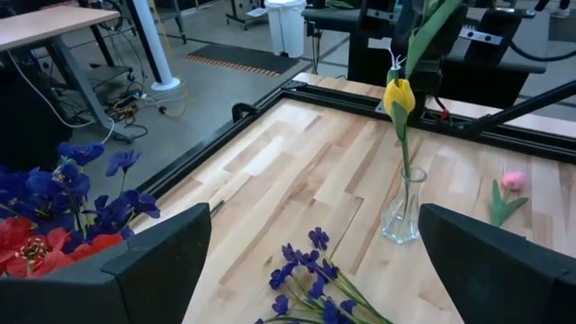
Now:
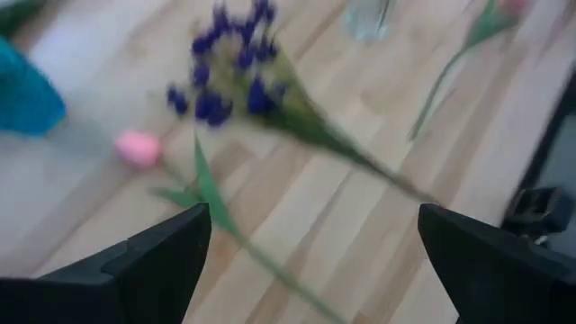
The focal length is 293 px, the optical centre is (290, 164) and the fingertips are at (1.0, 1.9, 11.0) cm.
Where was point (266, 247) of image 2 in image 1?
out of view
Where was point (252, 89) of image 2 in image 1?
[325, 308]
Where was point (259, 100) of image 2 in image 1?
[332, 316]
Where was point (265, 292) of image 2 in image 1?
out of view
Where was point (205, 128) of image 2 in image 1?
out of view
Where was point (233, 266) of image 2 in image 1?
out of view
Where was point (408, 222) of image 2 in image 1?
out of view
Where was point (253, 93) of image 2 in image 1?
[326, 311]
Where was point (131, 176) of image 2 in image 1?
out of view
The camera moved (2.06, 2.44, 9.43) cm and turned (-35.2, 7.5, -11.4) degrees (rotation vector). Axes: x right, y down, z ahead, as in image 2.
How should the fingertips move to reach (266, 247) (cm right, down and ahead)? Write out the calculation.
Match in image 1: out of view, so can't triangulate
Depth by eye ≈ 30.4 cm
Right of the camera = (x - centre x) * depth / focal length = (266 - 290) * 30.4 / 293 = -2.5 cm
Down from the camera = (y - centre y) * depth / focal length = (247 - 164) * 30.4 / 293 = 8.6 cm
From the fingertips = (right, down, depth) - fingertips = (-2.5, 8.6, 30.4) - (1.0, 1.9, 11.0) = (-3.5, 6.7, 19.4) cm
Is that point where the fingertips would close? no
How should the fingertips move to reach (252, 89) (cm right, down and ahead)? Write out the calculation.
Match in image 1: (325, 308)
Lens distortion: small, but the point shifts too little to triangulate reliably
Depth by eye ≈ 33.8 cm
Right of the camera = (x - centre x) * depth / focal length = (252 - 290) * 33.8 / 293 = -4.4 cm
Down from the camera = (y - centre y) * depth / focal length = (89 - 164) * 33.8 / 293 = -8.7 cm
From the fingertips = (right, down, depth) - fingertips = (-4.4, -8.7, 33.8) - (1.0, 1.9, 11.0) = (-5.4, -10.6, 22.8) cm
Is that point where the fingertips would close? no
